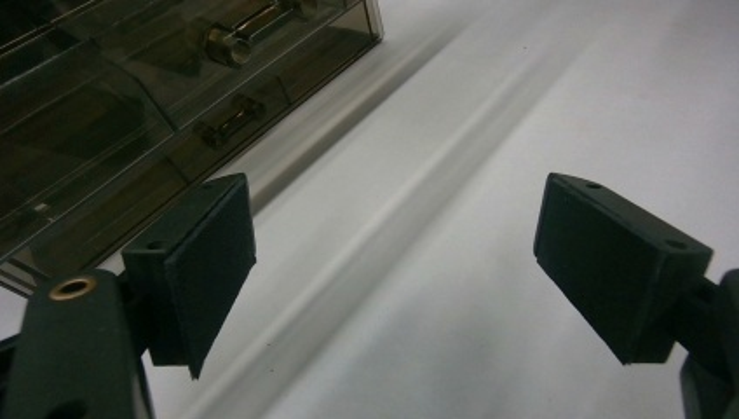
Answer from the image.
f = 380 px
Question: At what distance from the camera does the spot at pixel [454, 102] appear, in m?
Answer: ~0.195 m

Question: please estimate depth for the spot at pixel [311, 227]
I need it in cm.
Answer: ~16.2 cm

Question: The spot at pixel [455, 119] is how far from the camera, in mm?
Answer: ~185 mm

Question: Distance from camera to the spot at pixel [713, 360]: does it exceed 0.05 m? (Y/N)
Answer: Y

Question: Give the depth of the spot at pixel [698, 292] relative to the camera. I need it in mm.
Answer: ~68 mm

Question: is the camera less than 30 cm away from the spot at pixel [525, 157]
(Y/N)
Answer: Y

